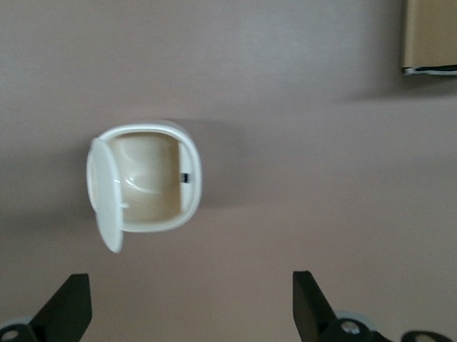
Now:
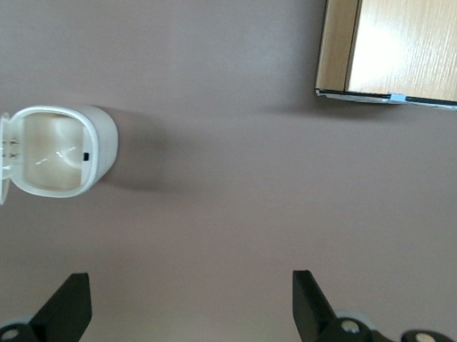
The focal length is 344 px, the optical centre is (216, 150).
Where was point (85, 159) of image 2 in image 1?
[185, 180]
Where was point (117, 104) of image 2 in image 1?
[189, 113]
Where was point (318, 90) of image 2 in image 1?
[411, 68]
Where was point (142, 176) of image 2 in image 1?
[224, 189]
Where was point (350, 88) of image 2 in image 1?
out of view
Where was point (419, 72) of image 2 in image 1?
out of view
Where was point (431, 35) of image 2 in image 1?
out of view
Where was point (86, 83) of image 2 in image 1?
[152, 95]
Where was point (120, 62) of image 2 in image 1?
[188, 66]
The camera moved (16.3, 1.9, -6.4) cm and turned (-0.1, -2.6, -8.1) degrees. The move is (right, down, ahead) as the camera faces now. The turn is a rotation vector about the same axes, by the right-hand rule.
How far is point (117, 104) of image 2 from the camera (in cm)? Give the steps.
Match in image 1: (189, 113)
Lens distortion: small
With the camera's turn undone = (189, 113) rotated by (0.1, 2.6, 8.1) degrees = (210, 110)
Disparity in x = 210 − 117 = 93 px
Pixels from centre = 210 − 216 = -6 px
Depth = (focal length × move right − pixels from centre × move ahead) / disparity = (344 × 16.3 − (-6) × (-6.4)) / 93 = (5607.2 − 38.4) / 93 = 5568.8 / 93 = 59.9 cm
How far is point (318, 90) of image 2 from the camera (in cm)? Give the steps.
Match in image 1: (411, 68)
Lens distortion: small
With the camera's turn undone = (411, 68) rotated by (0.1, 2.6, 8.1) degrees = (442, 95)
Disparity in x = 442 − 318 = 124 px
Pixels from centre = 442 − 216 = 226 px
Depth = (focal length × move right − pixels from centre × move ahead) / disparity = (344 × 16.3 − 226 × (-6.4)) / 124 = (5607.2 − (-1446.4)) / 124 = 7053.6 / 124 = 56.9 cm
